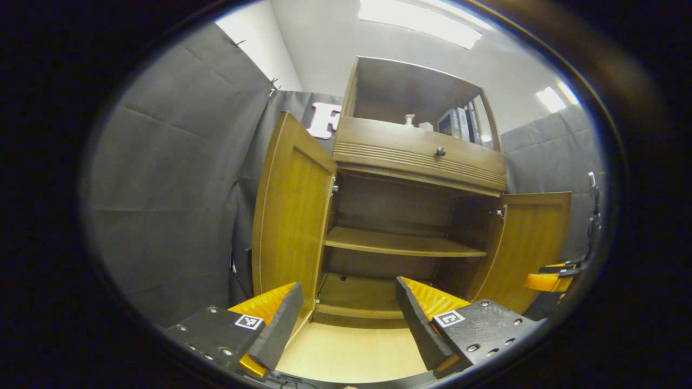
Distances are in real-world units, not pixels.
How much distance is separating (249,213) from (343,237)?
2.137 ft

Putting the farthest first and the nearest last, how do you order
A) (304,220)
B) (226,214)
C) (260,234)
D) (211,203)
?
1. (226,214)
2. (211,203)
3. (304,220)
4. (260,234)

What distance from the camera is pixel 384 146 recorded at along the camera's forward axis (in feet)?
1.448

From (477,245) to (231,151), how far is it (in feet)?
4.086

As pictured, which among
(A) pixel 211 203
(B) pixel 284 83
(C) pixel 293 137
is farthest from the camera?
(B) pixel 284 83

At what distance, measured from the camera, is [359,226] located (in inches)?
32.02

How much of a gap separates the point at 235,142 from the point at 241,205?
407mm

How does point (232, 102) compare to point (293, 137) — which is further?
point (232, 102)

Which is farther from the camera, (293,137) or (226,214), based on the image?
(226,214)

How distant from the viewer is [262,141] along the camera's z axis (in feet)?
3.079

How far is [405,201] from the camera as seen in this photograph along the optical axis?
79.1 cm

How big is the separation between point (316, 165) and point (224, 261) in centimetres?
83.4

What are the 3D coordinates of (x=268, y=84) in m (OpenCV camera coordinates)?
(-0.590, -0.992, 0.964)

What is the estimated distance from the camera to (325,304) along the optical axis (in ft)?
1.667

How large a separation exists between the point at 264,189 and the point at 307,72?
254.8 centimetres

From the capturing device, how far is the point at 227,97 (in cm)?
63.8

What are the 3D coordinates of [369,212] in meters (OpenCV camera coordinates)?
(0.114, 0.084, 0.808)

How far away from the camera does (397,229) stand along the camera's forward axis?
2.609 ft

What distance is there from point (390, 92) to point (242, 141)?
35.28 inches

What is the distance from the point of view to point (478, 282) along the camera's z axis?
1.307 feet

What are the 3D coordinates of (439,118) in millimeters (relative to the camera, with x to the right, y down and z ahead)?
(556, -531, 815)

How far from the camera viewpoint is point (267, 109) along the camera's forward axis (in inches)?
38.69

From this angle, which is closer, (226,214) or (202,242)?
(202,242)
